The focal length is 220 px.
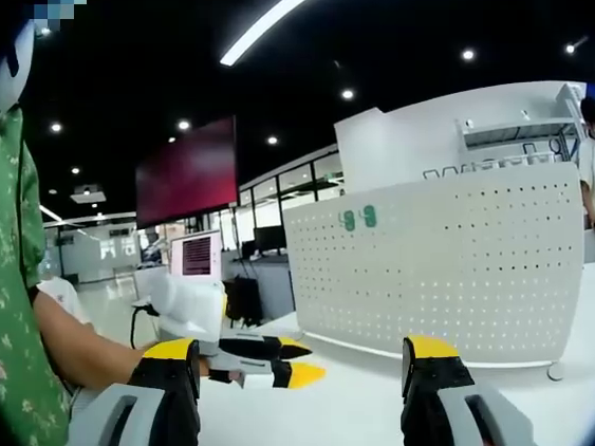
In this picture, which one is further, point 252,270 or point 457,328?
point 252,270

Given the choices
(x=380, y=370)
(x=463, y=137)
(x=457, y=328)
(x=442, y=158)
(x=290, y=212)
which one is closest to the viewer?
(x=457, y=328)

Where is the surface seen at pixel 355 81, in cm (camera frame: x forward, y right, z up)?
(253.8, 77.6, 193.8)

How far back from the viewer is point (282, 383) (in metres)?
0.18

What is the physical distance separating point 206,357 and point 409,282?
0.37 meters

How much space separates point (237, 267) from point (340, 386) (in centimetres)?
281.1

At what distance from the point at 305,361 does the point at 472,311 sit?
14.99 inches

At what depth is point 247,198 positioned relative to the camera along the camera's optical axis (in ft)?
18.27

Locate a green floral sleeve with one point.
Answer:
[32,219]

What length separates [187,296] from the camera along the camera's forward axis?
16.8 cm

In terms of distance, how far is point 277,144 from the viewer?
4.18 m

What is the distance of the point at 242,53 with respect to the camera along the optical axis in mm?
1378

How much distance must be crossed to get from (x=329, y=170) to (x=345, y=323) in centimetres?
379.8

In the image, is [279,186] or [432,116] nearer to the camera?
[432,116]

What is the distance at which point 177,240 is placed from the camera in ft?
3.15

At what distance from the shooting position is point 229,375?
173mm

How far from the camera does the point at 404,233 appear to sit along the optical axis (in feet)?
1.28

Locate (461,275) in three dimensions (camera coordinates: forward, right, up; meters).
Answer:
(0.309, 0.289, -0.087)
